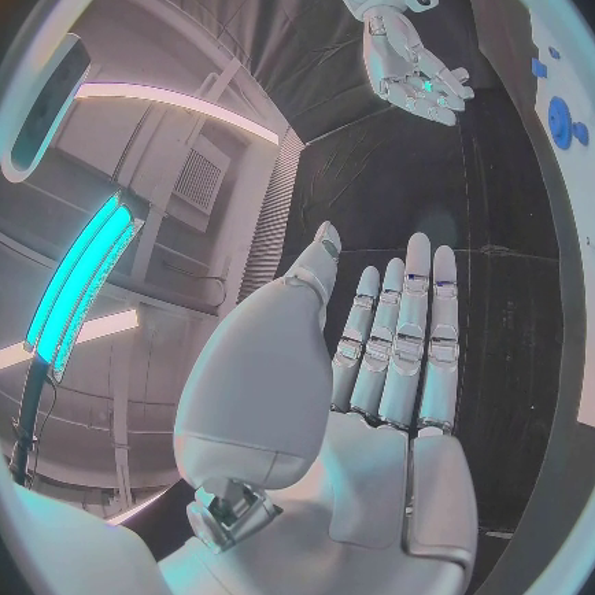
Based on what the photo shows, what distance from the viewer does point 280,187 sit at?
1.690m

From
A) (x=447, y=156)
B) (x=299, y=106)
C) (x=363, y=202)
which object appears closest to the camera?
(x=447, y=156)

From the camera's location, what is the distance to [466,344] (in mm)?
440

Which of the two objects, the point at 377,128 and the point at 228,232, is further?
the point at 228,232

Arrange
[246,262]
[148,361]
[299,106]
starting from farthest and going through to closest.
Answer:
[246,262] > [148,361] > [299,106]

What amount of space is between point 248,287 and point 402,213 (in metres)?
1.338

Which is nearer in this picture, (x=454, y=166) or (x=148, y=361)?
(x=454, y=166)

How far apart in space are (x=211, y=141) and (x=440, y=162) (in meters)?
2.443

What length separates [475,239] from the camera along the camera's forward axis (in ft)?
1.560

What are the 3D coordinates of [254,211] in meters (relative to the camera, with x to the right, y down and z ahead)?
(-0.483, -0.759, 1.962)

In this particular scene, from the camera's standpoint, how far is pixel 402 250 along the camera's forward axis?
0.691 metres

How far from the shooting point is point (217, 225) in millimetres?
2140

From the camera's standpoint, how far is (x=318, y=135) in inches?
50.33

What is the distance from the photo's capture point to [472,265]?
18.41 inches

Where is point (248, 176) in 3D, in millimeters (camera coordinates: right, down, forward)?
(-620, -1212, 2119)

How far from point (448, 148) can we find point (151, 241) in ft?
7.850

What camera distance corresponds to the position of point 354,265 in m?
0.854

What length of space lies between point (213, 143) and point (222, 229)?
0.941 meters

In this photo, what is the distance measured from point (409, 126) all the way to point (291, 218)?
922mm

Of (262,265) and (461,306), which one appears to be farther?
(262,265)

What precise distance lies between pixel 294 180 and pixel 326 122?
19.54 inches

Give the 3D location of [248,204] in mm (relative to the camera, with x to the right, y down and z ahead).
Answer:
(-568, -854, 2025)

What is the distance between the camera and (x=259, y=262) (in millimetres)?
1651
